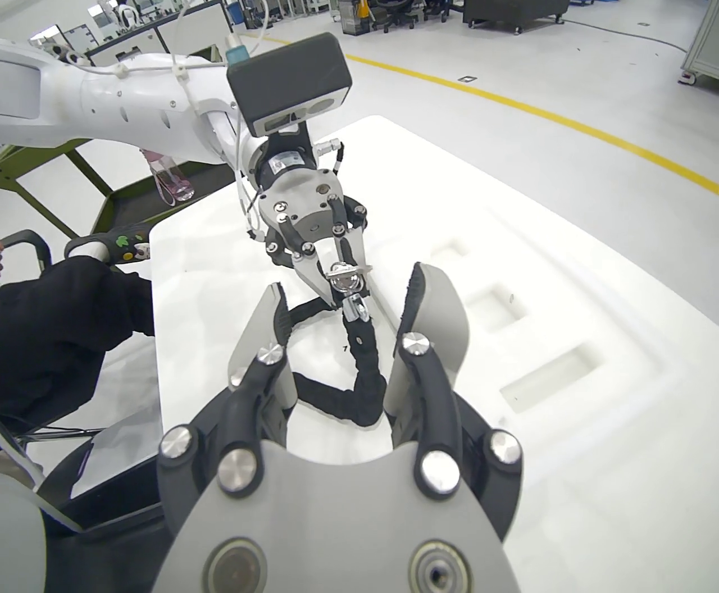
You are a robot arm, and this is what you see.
Taking the point at (162,192) as the reference, the point at (606,191) is farther away by 19.2 centimetres.
Looking at the point at (524,50) and the point at (591,405), what sits nearer the lens is the point at (591,405).
distance from the point at (606,191) to the point at (162,192) is roughly 182.0 centimetres
